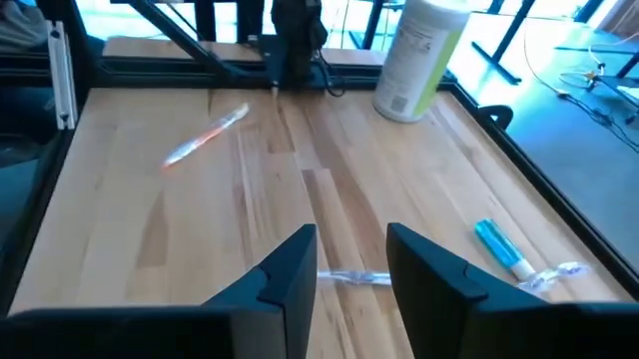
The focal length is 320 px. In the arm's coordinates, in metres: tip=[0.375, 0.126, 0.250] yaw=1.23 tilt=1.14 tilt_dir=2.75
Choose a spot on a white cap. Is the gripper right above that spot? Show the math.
White cap: pixel (522, 269)
Where the gripper would land: below the picture
Error right in the picture ≈ 0.278 m
Error up in the picture ≈ 0.147 m
Picture right, in the arm's axes = (cos(yaw), sin(yaw)) = (cos(1.23), sin(1.23)) = (0.334, 0.942)
Picture up, in the arm's axes = (-sin(yaw), cos(yaw)) = (-0.942, 0.334)
Move = error right × picture right + error up × picture up = 0.278 × (0.334, 0.942) + 0.147 × (-0.942, 0.334) = (-0.046, 0.311) m
Target = tip + move = (0.375, 0.126) + (-0.046, 0.311) = (0.329, 0.437) m
Distance to move = √((-0.046)² + 0.311²) = 0.314 m
Lined up (within 0.02 m)? 0.314 ≥ 0.02, so no
